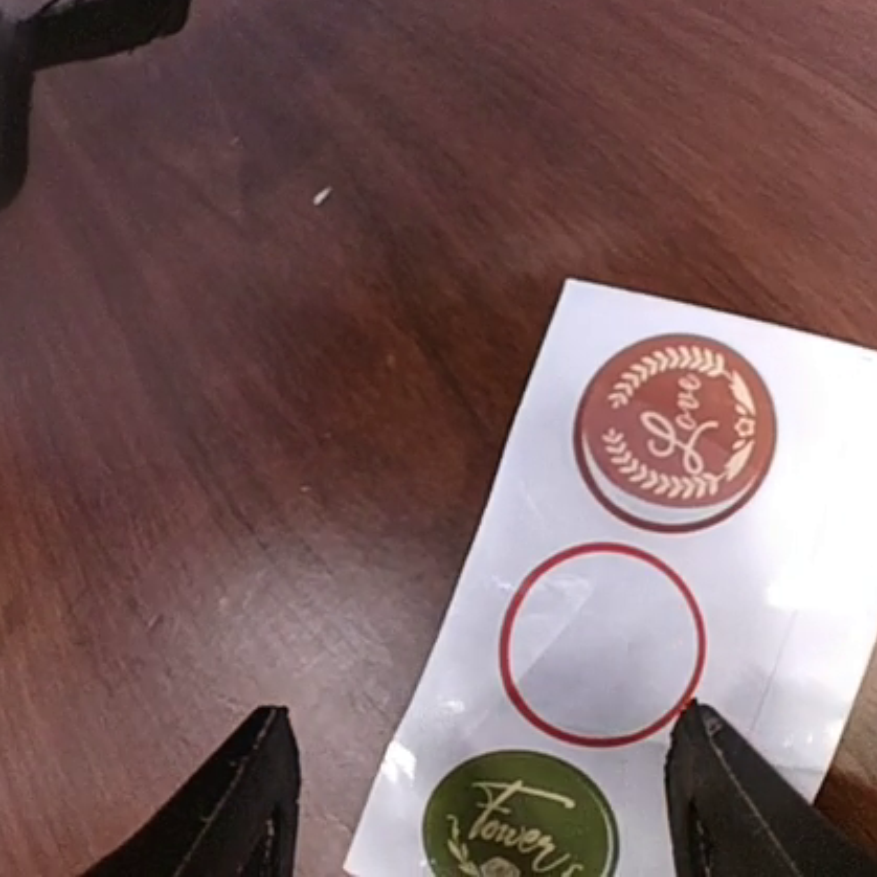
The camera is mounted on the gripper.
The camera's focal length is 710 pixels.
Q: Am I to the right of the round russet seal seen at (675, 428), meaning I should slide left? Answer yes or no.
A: No.
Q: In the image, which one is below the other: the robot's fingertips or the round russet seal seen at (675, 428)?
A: The robot's fingertips appear below the round russet seal seen at (675, 428) in the image.
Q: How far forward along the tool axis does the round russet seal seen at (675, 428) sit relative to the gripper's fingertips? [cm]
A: Estimated 3.5 cm.
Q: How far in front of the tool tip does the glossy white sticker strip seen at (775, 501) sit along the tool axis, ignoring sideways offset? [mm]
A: About 22 mm.
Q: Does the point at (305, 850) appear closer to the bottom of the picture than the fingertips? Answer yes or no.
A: Yes.
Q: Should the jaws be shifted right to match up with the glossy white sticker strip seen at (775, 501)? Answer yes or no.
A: Yes.
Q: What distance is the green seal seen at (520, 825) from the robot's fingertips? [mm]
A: About 21 mm straight-line.
